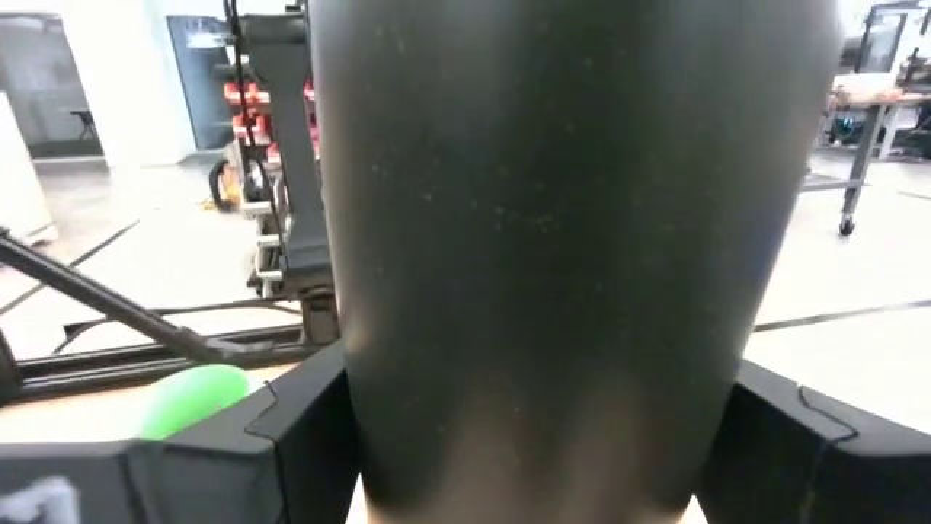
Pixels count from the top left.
claw tip to the tall black cup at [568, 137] distance (centimeters):
7.1
